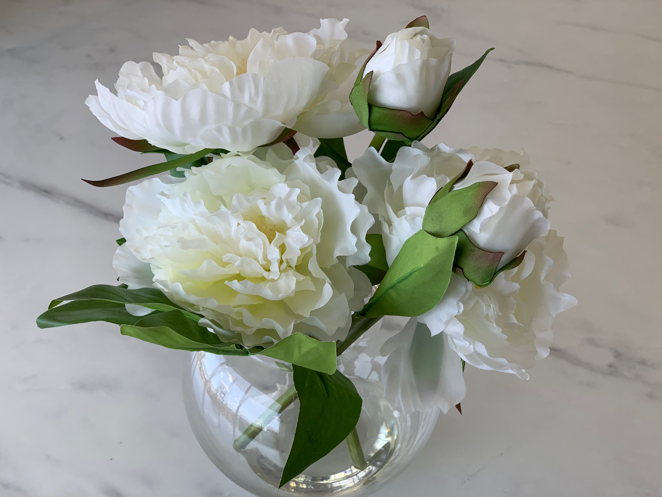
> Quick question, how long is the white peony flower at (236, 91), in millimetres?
120 mm or so.
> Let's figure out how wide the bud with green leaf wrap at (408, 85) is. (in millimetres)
Best guess: 42 mm.
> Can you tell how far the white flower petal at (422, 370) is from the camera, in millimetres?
452 mm.
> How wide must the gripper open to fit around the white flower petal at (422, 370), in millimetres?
I'd say 45 mm.
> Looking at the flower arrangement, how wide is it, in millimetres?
The flower arrangement: about 227 mm.
